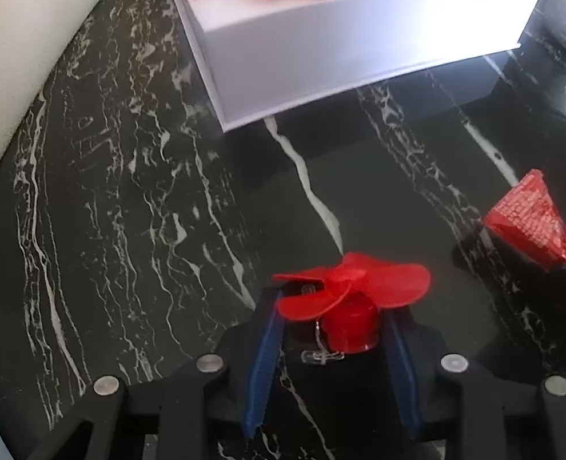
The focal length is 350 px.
Question: Tell me the distance from the camera to the small red fan at <351, 292>.
Answer: Judging by eye, the small red fan at <351, 292> is 105 millimeters from the camera.

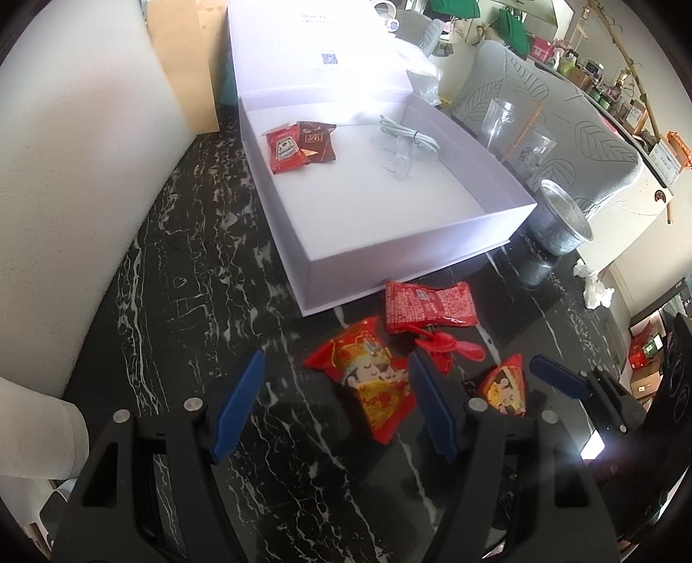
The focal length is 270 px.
Question: Tell me the distance from the camera to the white box at <389, 260>.
Answer: Judging by eye, the white box at <389, 260> is 155 millimeters from the camera.

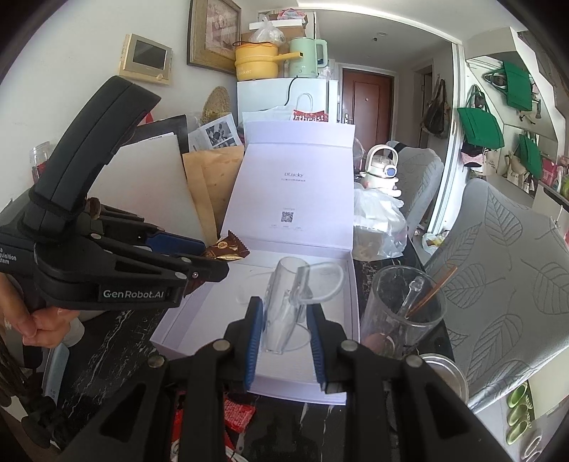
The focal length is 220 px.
Question: Tell me the distance from the camera to pixel <295, 232>.
Answer: Judging by eye, pixel <295, 232> is 358 millimeters from the camera.

